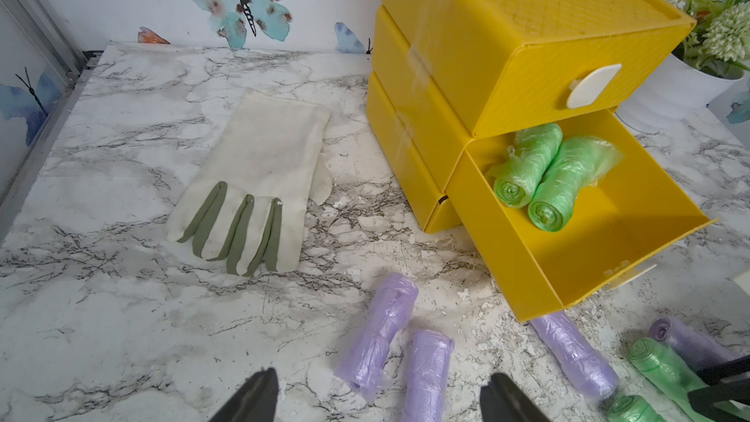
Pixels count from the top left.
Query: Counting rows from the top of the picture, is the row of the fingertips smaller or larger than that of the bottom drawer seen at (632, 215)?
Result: larger
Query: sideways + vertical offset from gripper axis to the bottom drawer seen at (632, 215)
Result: right: 272 mm, then down: 53 mm
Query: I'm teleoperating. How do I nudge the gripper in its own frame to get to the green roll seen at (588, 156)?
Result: right: 212 mm, then up: 4 mm, then forward: 228 mm
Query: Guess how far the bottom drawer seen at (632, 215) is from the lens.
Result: around 315 mm
